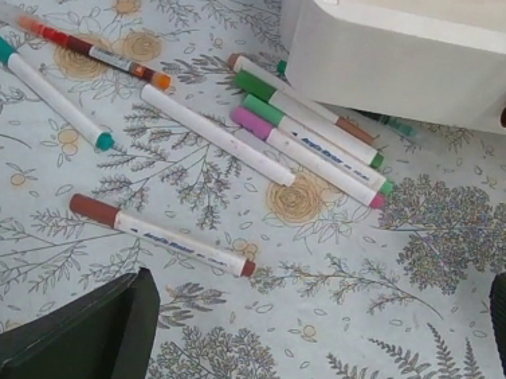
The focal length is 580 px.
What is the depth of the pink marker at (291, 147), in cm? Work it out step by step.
Actual size ≈ 12.4 cm
Edges: (234, 111), (381, 205)
Size in pixels = √((381 − 234)² + (205 − 111)²) = 174 px
Depth = focal length × actual size / size in pixels = 580 × 12.4 / 174 = 41.3 cm
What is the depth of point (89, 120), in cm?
37.9
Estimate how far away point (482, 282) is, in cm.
40.9
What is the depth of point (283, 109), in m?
0.416
